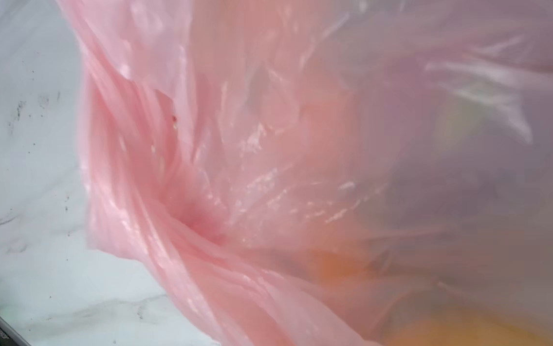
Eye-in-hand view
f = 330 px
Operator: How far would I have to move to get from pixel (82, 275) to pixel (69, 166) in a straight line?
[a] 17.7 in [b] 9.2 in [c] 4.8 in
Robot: c
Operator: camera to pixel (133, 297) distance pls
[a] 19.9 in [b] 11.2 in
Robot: b
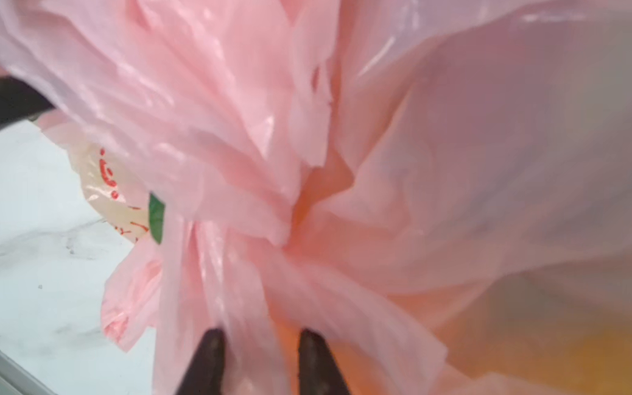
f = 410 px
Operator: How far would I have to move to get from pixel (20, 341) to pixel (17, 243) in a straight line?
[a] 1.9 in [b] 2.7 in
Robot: b
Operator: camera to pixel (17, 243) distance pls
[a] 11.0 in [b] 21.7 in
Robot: a
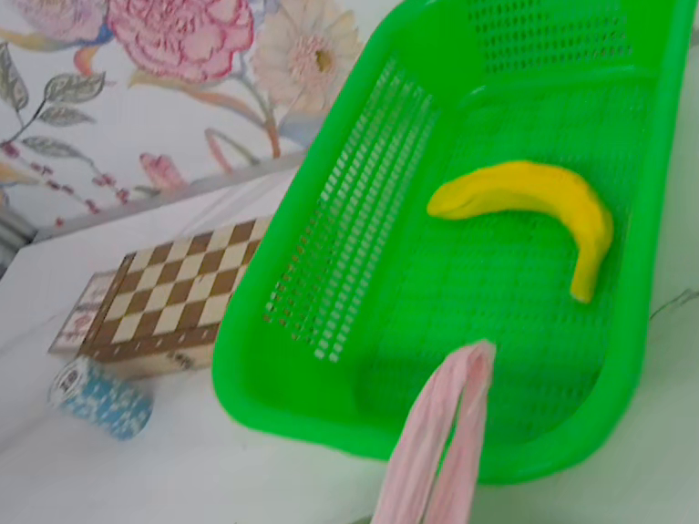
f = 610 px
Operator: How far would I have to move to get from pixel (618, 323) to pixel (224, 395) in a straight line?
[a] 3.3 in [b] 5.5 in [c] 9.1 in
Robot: c
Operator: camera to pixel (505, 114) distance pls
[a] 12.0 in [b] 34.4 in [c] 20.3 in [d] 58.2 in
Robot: c
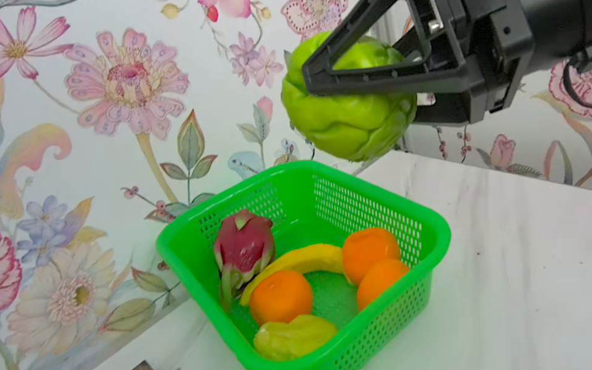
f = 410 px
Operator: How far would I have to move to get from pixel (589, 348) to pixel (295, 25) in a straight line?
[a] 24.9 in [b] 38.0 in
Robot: a
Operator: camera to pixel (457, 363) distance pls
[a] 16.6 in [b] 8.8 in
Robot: a
